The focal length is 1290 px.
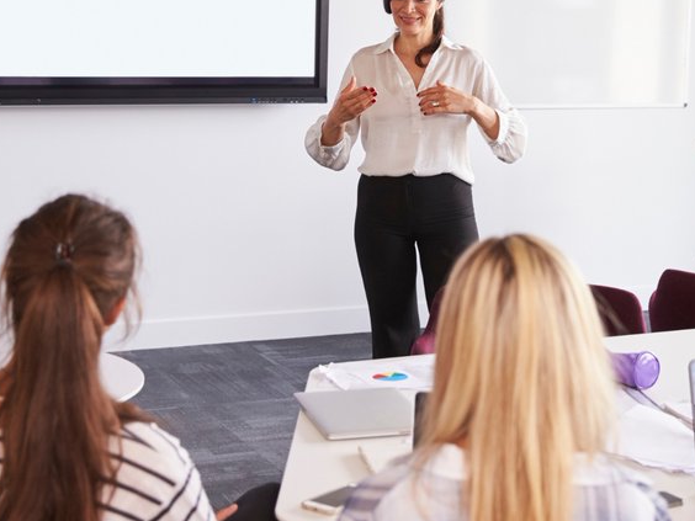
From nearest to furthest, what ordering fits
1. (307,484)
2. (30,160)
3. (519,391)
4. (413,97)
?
1. (519,391)
2. (307,484)
3. (413,97)
4. (30,160)

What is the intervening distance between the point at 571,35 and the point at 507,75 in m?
0.40

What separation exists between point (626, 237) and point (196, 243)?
222 cm

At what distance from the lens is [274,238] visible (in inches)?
237

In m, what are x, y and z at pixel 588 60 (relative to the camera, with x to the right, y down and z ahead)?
(1.20, -0.99, 6.31)

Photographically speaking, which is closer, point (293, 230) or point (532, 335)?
point (532, 335)

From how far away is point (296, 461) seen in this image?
237cm

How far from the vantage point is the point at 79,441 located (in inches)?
68.1

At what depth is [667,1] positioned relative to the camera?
6392 millimetres

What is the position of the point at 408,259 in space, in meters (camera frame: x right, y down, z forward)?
(0.21, 0.00, 4.40)

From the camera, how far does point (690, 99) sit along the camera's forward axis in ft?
21.5

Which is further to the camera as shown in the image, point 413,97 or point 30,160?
point 30,160

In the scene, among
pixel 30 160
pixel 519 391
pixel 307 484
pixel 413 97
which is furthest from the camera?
pixel 30 160

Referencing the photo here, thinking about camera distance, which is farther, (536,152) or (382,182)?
(536,152)

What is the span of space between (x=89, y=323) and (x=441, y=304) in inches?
18.7

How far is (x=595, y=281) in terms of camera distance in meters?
6.62

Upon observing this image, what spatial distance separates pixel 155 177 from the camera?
19.1 feet

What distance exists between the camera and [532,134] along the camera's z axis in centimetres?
630

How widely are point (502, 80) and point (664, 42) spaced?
3.07ft

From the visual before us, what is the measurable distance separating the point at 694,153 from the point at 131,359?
3045 mm

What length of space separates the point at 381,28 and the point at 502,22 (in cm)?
61

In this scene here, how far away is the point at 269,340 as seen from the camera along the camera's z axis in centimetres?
610

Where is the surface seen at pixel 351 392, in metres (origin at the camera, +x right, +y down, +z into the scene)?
(0.01, 0.27, 2.68)
